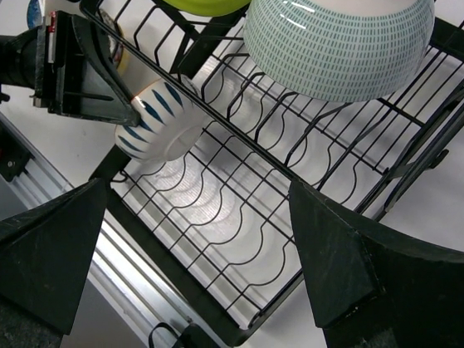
How far is it from the fingertips to the bowl at pixel (x=168, y=131), in mm? 188 mm
